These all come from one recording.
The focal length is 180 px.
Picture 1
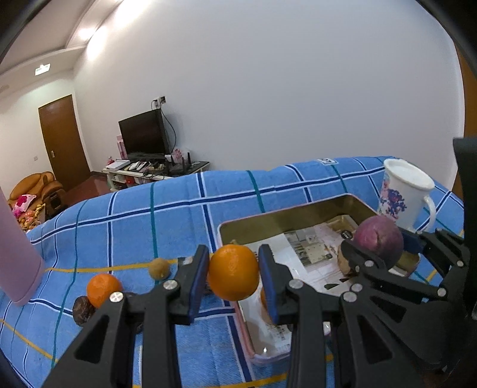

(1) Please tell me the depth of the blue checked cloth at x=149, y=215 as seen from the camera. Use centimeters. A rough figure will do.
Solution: 25 cm
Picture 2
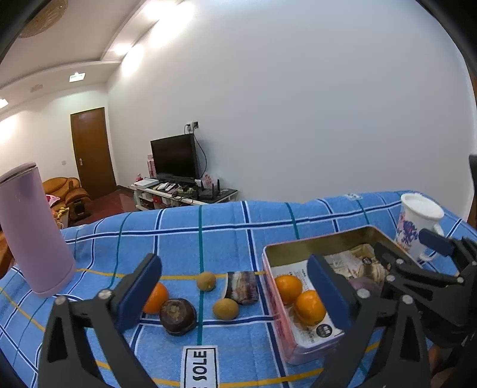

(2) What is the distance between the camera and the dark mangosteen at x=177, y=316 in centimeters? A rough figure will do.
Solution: 16 cm
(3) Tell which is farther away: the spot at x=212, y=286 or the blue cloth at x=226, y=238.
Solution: The blue cloth at x=226, y=238
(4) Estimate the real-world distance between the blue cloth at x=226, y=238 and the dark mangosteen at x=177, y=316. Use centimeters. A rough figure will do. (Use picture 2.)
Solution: 15 cm
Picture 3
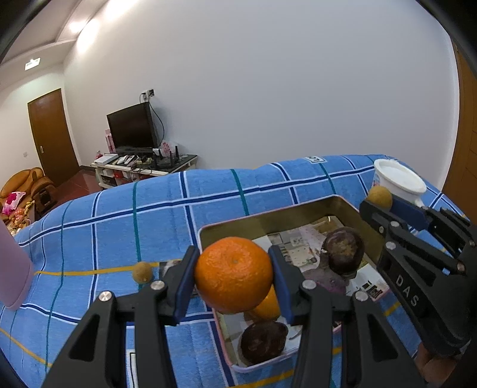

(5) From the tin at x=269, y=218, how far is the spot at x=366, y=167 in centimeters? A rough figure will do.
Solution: 26 cm
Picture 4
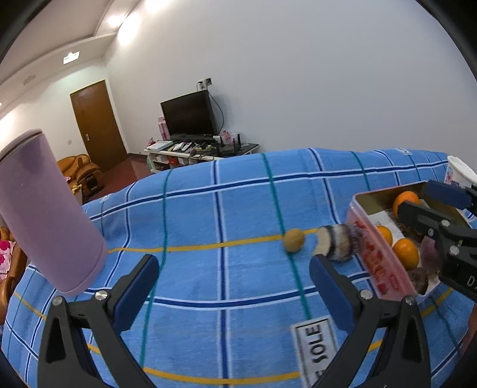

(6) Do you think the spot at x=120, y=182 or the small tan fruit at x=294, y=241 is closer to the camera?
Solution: The small tan fruit at x=294, y=241
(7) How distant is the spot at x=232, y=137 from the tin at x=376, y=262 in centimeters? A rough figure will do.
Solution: 152 cm
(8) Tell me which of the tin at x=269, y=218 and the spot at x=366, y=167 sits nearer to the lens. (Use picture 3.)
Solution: The tin at x=269, y=218
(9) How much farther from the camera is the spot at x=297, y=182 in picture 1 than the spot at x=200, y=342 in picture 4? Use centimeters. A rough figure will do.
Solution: 14 cm
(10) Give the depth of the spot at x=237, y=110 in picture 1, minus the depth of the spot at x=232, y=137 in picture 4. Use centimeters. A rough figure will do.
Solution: -31 cm
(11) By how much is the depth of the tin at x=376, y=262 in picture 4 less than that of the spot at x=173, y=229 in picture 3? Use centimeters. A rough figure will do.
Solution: 10 cm
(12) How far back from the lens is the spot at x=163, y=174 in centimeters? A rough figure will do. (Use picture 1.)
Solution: 137 cm
